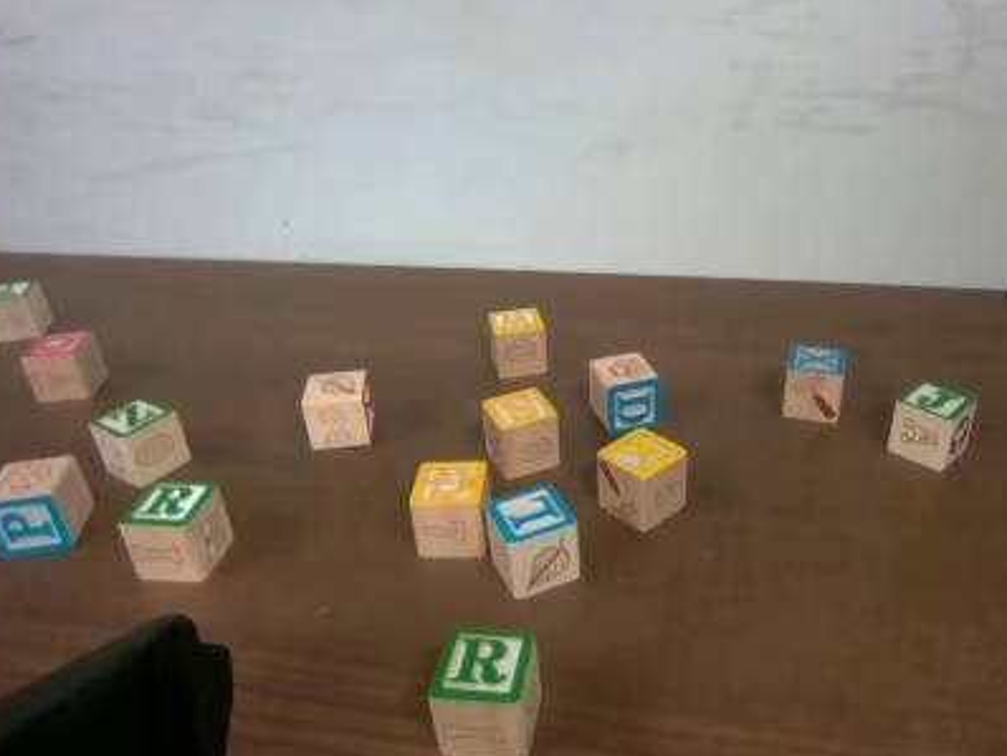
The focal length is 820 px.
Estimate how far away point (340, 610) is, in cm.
33.5
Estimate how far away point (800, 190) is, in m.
0.583
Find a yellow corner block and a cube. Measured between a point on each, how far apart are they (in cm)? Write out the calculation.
Yellow corner block: pixel (451, 481), depth ≈ 35.4 cm
Cube: pixel (175, 522), depth ≈ 33.8 cm
Gap across the image ≈ 11.2 cm
Depth gap = 35.4 - 33.8 = 1.6 cm
Distance = √(gap across the image² + depth gap²) = √(11.2² + 1.6²) = 11.3 cm
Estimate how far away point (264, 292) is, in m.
0.616
